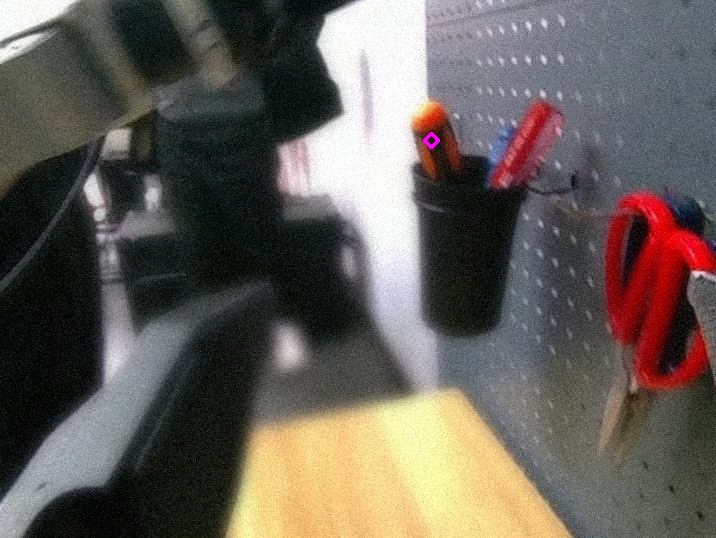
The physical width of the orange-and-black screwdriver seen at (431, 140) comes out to 2.6 centimeters.
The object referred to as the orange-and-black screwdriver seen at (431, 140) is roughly 5.3 centimeters long.
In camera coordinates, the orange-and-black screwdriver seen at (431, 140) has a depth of 38.2 centimeters.
